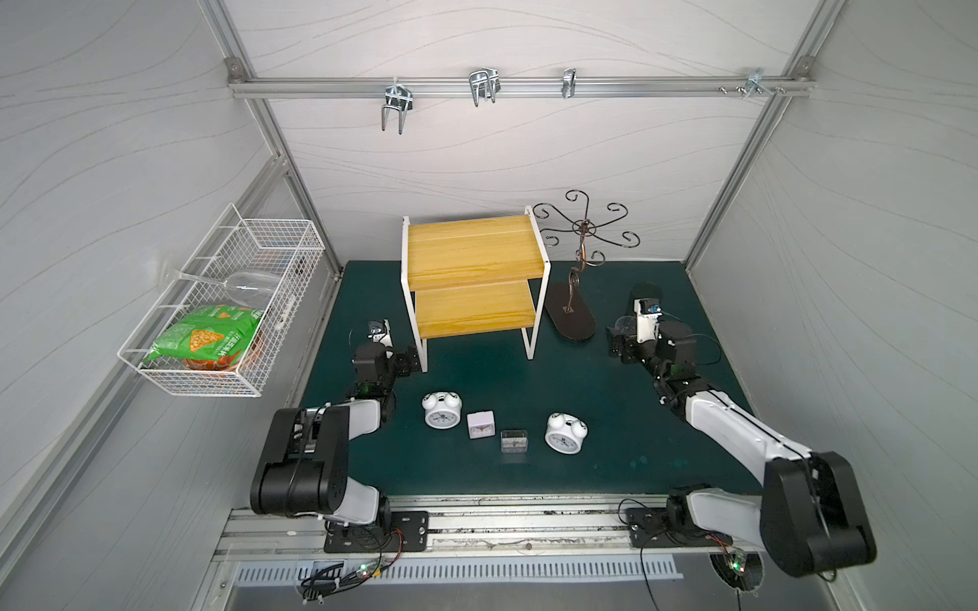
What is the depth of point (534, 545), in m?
0.74
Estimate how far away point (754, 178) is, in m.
0.98
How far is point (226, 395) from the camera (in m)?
0.67
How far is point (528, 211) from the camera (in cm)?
85.8
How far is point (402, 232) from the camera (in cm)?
80.0
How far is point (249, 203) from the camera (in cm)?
80.1
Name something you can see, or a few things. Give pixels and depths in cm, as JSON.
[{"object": "white square alarm clock", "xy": [482, 424], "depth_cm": 84.2}, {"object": "white wire basket", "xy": [226, 316], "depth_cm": 59.0}, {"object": "dark cup holder stand", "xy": [574, 311], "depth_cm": 109.6}, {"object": "green snack bag", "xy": [206, 332], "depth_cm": 55.5}, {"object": "clear wine glass", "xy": [253, 289], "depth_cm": 65.9}]
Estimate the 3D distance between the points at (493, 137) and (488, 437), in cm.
73.2
